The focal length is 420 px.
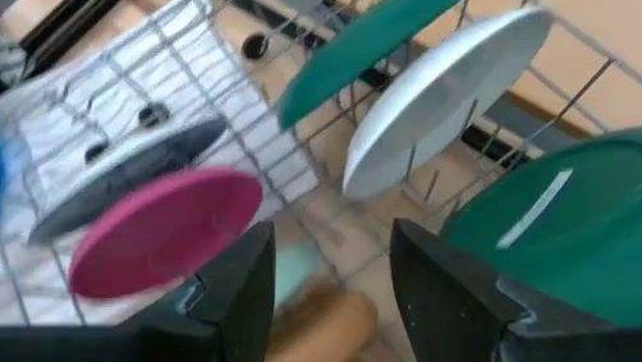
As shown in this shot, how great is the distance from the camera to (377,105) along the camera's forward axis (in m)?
0.317

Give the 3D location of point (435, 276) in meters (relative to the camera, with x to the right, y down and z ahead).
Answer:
(0.022, 0.018, 0.082)

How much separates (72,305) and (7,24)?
53.7 cm

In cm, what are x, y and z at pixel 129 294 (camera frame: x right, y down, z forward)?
(-18.1, 10.8, 38.2)

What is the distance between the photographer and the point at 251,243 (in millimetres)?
89

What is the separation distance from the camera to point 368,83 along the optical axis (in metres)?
0.582

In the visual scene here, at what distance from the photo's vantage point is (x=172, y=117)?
0.602 metres

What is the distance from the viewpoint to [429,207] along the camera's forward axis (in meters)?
0.513

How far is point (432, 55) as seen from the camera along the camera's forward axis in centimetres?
30.3

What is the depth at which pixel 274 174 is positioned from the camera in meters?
0.553

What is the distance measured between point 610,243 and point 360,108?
0.372m

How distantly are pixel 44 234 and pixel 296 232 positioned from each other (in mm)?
274

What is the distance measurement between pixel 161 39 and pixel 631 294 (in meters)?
0.663

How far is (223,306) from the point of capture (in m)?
0.063

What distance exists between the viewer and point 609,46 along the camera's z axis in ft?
1.819

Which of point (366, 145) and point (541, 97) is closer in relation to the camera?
point (366, 145)

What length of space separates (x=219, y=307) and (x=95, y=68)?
70.9 centimetres

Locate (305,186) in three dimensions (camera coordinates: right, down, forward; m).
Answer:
(-0.022, 0.006, 0.543)

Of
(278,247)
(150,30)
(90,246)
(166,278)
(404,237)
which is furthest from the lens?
(150,30)

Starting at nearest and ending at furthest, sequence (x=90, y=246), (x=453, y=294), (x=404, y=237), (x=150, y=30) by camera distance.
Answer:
(x=453, y=294) → (x=404, y=237) → (x=90, y=246) → (x=150, y=30)

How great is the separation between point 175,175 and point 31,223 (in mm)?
389

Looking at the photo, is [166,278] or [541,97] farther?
[541,97]
